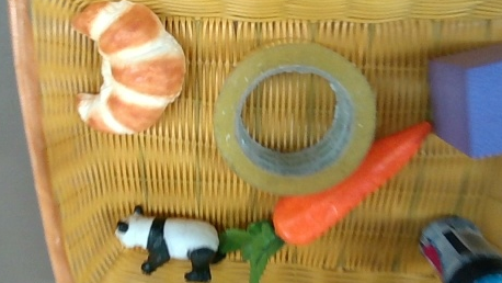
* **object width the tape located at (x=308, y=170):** 4 inches.
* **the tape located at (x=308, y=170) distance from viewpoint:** 12 inches.
